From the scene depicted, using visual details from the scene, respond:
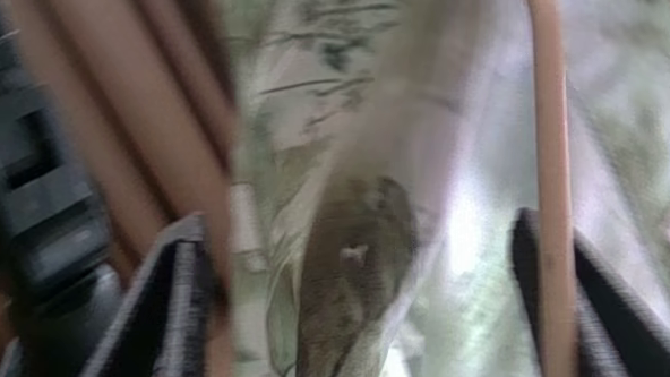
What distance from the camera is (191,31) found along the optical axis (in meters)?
1.288

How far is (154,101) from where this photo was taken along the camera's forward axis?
129.1 centimetres

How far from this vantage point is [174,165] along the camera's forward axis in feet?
4.542

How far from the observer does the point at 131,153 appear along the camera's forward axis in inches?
53.46

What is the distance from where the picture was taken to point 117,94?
4.230ft

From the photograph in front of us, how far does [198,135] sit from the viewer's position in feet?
4.437
